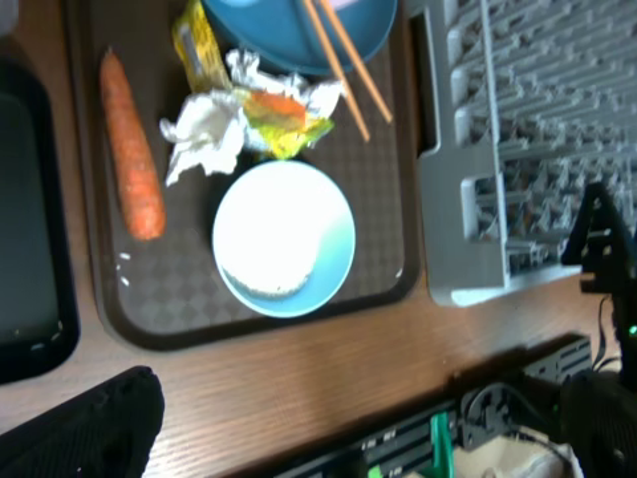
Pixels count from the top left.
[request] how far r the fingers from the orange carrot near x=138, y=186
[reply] 25.6cm.
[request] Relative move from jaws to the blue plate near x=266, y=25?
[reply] 8.3cm to the left, 7.5cm up, 34.5cm forward.
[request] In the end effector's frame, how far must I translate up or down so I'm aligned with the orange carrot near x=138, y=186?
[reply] 2.3cm down.
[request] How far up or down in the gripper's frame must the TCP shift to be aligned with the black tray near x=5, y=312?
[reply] 8.8cm down.
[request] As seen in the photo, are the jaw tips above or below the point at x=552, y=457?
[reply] Above.
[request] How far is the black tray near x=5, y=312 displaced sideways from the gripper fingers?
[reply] 22.4cm to the left.
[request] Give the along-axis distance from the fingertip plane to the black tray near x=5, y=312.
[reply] 15.0cm.
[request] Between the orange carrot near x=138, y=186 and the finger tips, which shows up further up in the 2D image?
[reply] The orange carrot near x=138, y=186.
